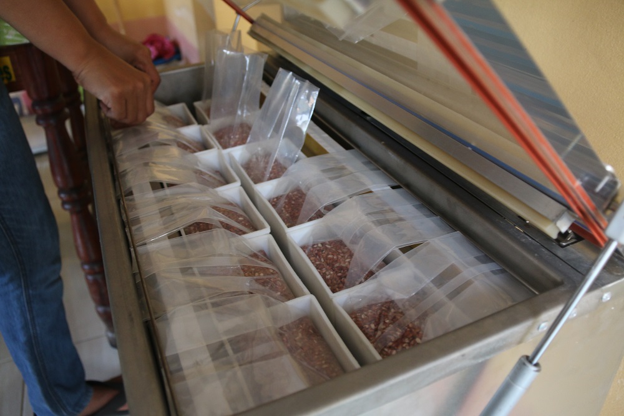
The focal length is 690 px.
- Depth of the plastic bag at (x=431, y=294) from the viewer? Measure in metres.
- Approximately 0.899 metres.
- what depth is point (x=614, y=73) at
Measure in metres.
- Estimated at 0.933 metres.
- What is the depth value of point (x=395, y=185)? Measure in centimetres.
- It's 109.7 centimetres away.
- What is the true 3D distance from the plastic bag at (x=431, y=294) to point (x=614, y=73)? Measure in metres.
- roughly 0.391 metres
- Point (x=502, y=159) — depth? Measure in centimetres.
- Close to 86.2 centimetres.
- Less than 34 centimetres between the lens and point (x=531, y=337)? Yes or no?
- No
